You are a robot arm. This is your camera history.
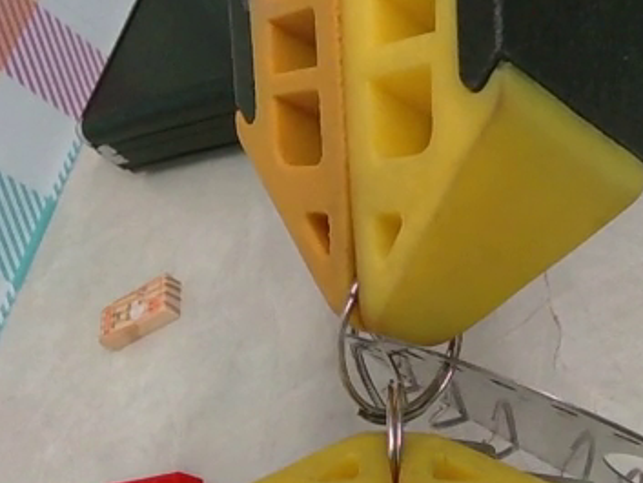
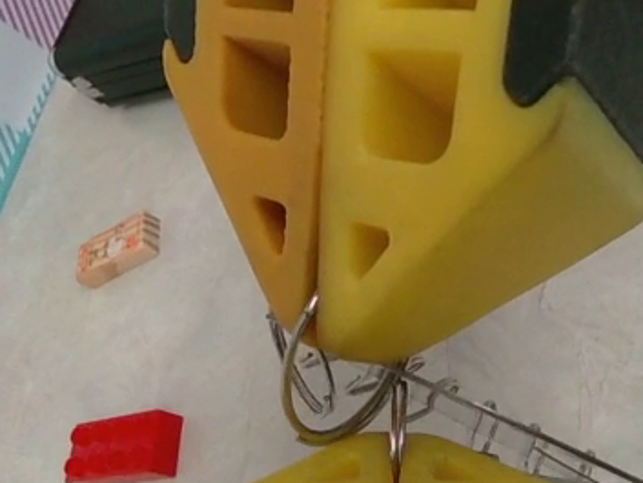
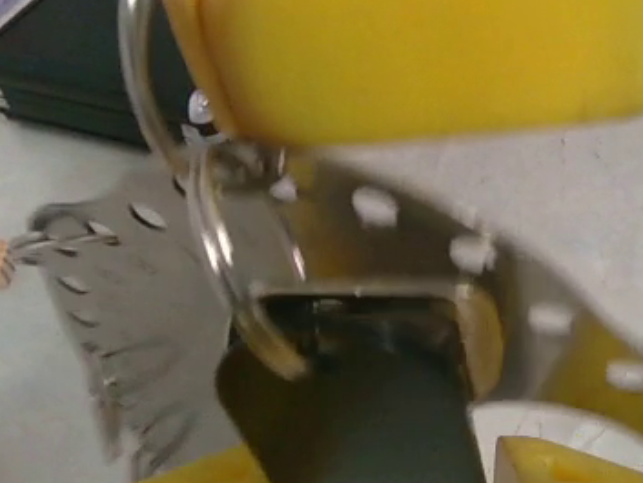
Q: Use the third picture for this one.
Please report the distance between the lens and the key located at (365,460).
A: 72mm
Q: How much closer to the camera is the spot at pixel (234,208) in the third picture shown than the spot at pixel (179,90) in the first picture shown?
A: 426mm
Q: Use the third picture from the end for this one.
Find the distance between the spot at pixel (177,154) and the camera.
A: 545mm
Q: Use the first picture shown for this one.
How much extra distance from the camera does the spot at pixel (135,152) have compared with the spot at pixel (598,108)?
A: 472mm
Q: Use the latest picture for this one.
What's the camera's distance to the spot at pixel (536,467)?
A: 79mm
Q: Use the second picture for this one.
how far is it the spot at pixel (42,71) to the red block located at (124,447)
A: 449mm
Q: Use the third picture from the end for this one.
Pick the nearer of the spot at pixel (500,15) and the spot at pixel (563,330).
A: the spot at pixel (500,15)
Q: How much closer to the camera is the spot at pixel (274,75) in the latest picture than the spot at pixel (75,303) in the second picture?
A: 449mm
